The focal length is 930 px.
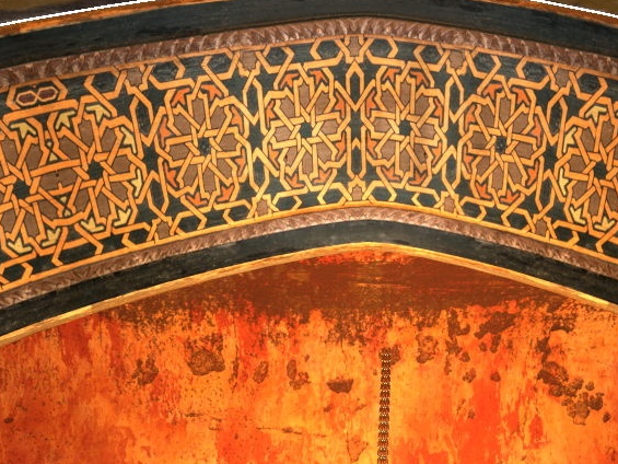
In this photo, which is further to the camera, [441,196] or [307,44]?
[441,196]

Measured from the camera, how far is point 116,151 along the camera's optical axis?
3.47m

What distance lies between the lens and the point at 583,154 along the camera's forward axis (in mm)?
3329

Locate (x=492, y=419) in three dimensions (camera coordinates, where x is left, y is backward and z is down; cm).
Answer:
(-109, -534, 110)

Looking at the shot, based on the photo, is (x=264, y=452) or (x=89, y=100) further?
(x=264, y=452)

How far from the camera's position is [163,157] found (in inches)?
140

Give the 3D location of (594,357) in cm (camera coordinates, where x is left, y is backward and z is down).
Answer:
(-168, -527, 72)

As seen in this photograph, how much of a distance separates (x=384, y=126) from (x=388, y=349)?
73.6 inches

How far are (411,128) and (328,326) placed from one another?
198 cm

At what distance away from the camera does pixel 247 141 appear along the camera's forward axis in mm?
3626

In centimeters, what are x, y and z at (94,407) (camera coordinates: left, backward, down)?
(123, -559, 104)

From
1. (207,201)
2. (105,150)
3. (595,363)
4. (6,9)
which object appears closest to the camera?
(6,9)

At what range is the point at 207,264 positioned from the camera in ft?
12.6

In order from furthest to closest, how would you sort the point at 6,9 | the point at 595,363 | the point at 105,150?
the point at 595,363
the point at 105,150
the point at 6,9

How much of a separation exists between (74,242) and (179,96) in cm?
66

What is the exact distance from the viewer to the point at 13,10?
320cm

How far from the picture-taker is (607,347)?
5.25 m

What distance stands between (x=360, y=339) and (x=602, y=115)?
2501mm

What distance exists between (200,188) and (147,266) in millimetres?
376

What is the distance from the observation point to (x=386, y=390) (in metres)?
4.90

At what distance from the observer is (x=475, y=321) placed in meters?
5.26

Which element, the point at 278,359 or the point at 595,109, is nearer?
the point at 595,109

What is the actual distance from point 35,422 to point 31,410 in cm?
8
